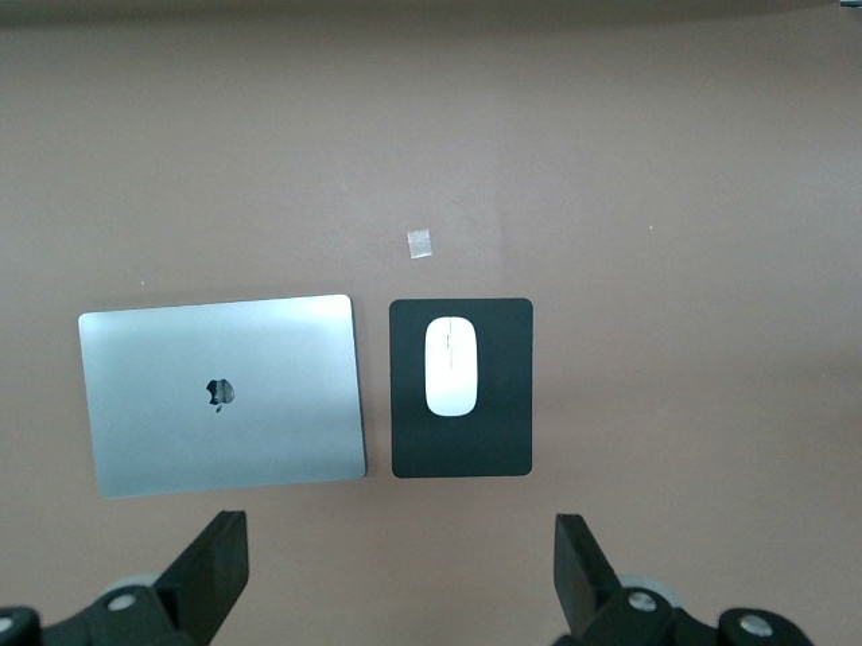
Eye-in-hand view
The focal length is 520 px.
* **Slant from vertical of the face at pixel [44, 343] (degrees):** 90
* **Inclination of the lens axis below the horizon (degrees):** 87
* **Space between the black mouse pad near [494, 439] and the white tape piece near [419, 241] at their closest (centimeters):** 4.6
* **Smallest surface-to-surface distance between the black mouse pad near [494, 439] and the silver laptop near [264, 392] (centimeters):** 3.1
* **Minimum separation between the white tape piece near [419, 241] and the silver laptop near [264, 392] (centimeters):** 8.5
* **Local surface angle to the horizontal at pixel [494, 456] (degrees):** 1
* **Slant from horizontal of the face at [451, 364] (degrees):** 0
